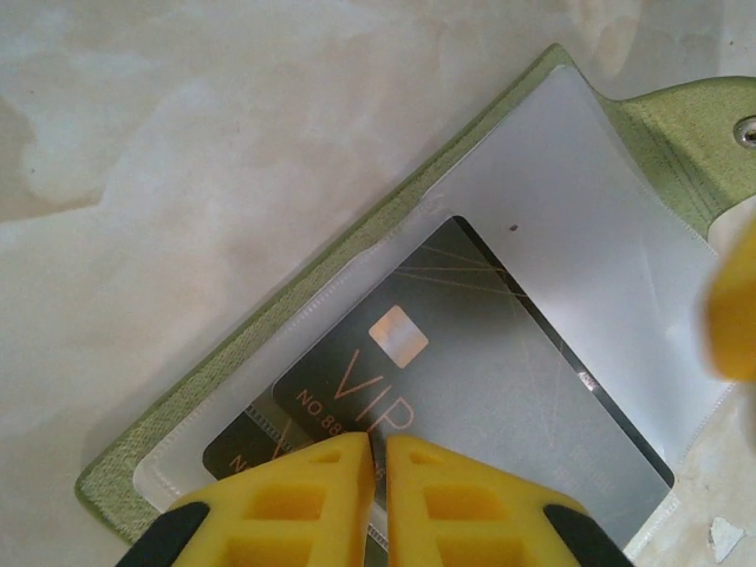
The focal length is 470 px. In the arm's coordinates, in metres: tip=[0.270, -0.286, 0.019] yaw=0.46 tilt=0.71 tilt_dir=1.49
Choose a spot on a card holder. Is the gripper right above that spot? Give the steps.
Card holder: pixel (662, 118)
Spot straight below the gripper: (361, 450)
Offset right in the image ≈ 0.090 m
Offset up in the image ≈ 0.090 m
Image right, in the arm's axes = (cos(yaw), sin(yaw)) = (cos(0.46), sin(0.46)) = (0.896, 0.444)
Image up, in the arm's axes = (-sin(yaw), cos(yaw)) = (-0.444, 0.896)
Move = offset right × image right + offset up × image up = 0.090 × (0.896, 0.444) + 0.090 × (-0.444, 0.896) = (0.041, 0.121) m
Target = tip + move = (0.270, -0.286) + (0.041, 0.121) = (0.311, -0.165) m
Length of the move = √(0.041² + 0.121²) = 0.128 m
Lined up (within 0.02 m)? 0.128 ≥ 0.02, so no
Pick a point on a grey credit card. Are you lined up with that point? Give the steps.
Grey credit card: pixel (473, 366)
Spot straight below the gripper: (361, 450)
Offset right in the image ≈ 0.024 m
Offset up in the image ≈ 0.017 m
Image right, in the arm's axes = (cos(yaw), sin(yaw)) = (cos(0.46), sin(0.46)) = (0.896, 0.444)
Image up, in the arm's axes = (-sin(yaw), cos(yaw)) = (-0.444, 0.896)
Move = offset right × image right + offset up × image up = 0.024 × (0.896, 0.444) + 0.017 × (-0.444, 0.896) = (0.014, 0.026) m
Target = tip + move = (0.270, -0.286) + (0.014, 0.026) = (0.284, -0.260) m
Length of the move = √(0.014² + 0.026²) = 0.030 m
Lined up (within 0.02 m)? 0.030 ≥ 0.02, so no
